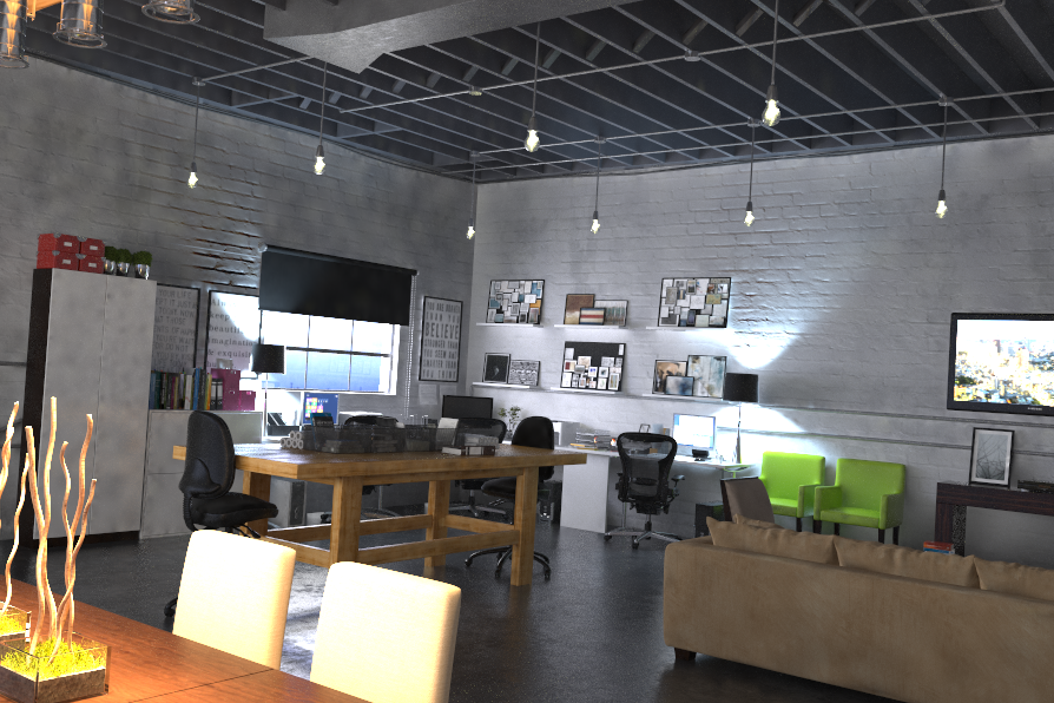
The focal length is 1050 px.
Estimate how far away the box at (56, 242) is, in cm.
781.2
